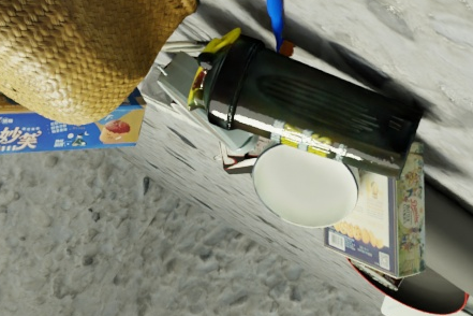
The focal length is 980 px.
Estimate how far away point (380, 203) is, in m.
1.076
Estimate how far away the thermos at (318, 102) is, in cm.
95.5
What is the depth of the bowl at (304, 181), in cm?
108.4
